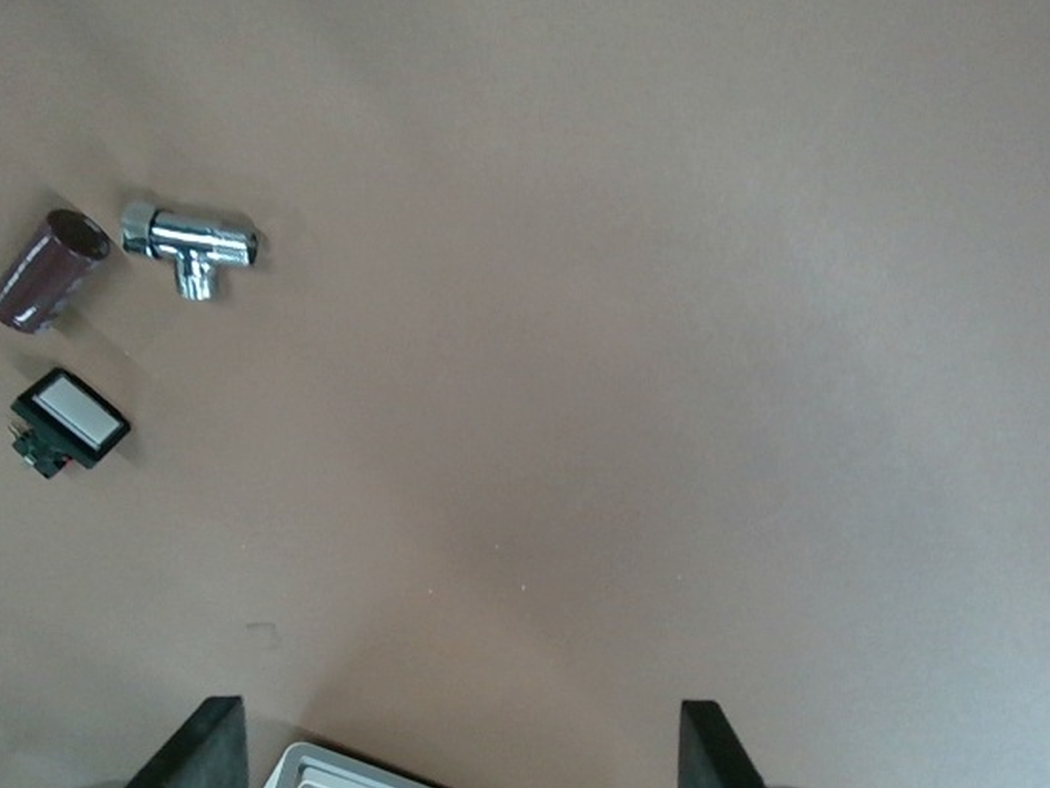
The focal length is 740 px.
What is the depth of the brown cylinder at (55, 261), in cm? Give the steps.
True size ≈ 6.8 cm
Edges: (2, 323), (90, 221)
Size in pixels = √((90 - 2)² + (323 - 221)²) = 135 px
Depth = focal length × true size / size in pixels = 740 × 6.8 / 135 = 37.3 cm
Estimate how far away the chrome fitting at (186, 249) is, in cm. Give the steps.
True size ≈ 3.6 cm
Edges: (178, 289), (194, 215)
Size in pixels = √((194 - 178)² + (289 - 215)²) = 76 px
Depth = focal length × true size / size in pixels = 740 × 3.6 / 76 = 35.1 cm
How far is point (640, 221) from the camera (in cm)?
33.9
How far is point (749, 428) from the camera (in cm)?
39.3
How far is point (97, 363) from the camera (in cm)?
39.8
